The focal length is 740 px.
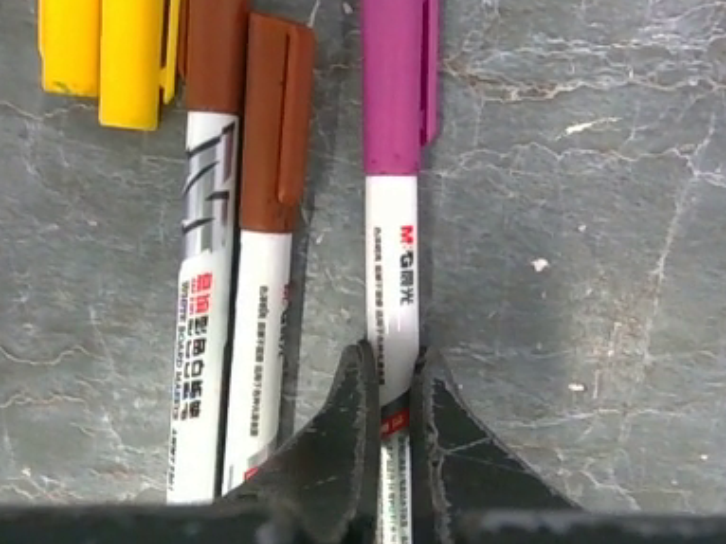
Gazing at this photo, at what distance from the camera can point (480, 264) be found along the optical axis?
0.482 ft

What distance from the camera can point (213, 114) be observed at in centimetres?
14.3

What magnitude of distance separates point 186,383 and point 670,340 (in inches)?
3.80

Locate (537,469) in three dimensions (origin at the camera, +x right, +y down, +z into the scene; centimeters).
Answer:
(3.6, 4.1, 15.0)

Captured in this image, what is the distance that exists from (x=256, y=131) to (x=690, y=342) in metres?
0.093

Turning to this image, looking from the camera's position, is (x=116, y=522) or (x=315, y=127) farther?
(x=315, y=127)

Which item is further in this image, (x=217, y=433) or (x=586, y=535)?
(x=217, y=433)

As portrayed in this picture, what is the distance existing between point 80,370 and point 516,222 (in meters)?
0.099

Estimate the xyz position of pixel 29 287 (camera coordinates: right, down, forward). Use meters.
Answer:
(-0.072, 0.003, 0.165)

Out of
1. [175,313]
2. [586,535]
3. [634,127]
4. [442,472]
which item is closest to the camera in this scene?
[586,535]

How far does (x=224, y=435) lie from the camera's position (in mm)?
152

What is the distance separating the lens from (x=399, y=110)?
0.135 m

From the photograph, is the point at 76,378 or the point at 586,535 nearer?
the point at 586,535

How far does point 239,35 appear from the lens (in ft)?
0.464

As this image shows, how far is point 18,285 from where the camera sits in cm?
16.5

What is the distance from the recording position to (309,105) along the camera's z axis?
0.140 meters

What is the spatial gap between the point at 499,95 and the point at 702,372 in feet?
0.222

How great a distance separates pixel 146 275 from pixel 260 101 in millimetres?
47

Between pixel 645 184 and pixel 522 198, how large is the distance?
24 millimetres

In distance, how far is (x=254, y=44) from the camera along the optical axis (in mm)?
139

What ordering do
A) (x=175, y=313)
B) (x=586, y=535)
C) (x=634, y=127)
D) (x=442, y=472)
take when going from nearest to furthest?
(x=586, y=535)
(x=442, y=472)
(x=634, y=127)
(x=175, y=313)

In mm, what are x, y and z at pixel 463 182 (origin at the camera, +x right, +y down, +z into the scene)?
(20, -18, 146)

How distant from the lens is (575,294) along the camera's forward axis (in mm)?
144
